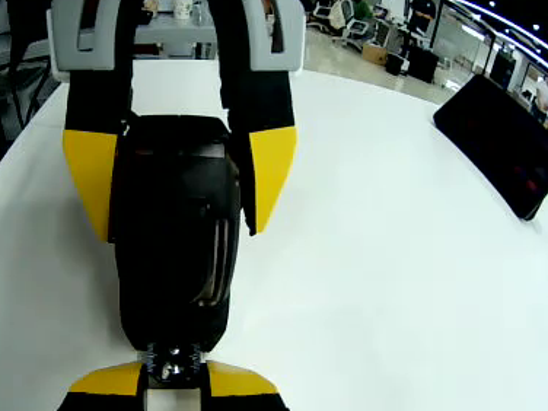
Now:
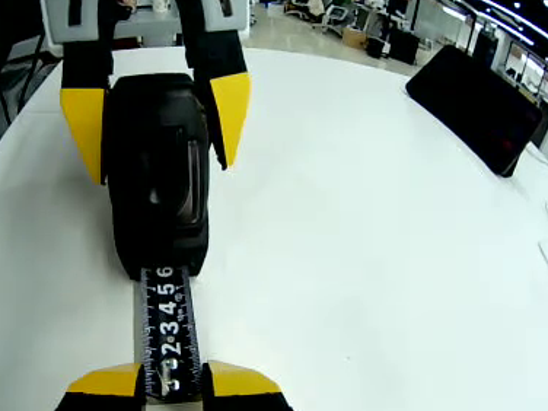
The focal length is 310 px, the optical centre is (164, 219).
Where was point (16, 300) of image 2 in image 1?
[13, 355]
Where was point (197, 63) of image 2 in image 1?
[234, 107]
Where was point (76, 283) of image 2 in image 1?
[78, 343]
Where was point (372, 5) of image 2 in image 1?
[392, 20]
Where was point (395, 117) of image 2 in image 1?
[420, 150]
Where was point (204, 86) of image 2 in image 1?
[241, 140]
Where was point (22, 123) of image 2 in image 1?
[29, 137]
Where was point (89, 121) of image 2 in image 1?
[97, 169]
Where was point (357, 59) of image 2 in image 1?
[376, 76]
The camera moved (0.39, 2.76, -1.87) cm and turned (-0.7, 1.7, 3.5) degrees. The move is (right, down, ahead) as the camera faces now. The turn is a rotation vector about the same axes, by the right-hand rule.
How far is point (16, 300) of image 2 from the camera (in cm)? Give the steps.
Match in image 1: (13, 355)
Lens distortion: too large to triangulate
Depth by eye: about 14.9 cm
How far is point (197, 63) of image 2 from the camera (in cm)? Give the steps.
Match in image 1: (234, 107)
Lens distortion: too large to triangulate
Depth by eye: about 12.9 cm
